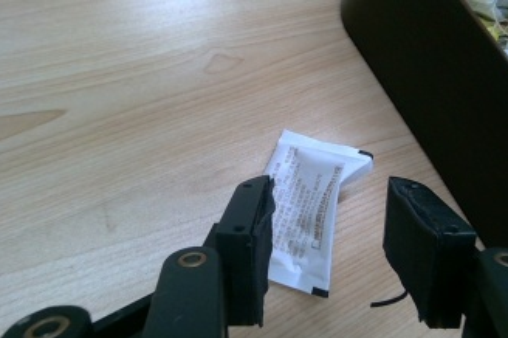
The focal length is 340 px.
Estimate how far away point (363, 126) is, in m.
0.179
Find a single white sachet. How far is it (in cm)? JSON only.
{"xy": [307, 210], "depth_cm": 14.4}
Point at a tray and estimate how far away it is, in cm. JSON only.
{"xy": [453, 100], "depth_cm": 15.3}
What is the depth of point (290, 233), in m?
0.144
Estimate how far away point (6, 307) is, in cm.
11.5
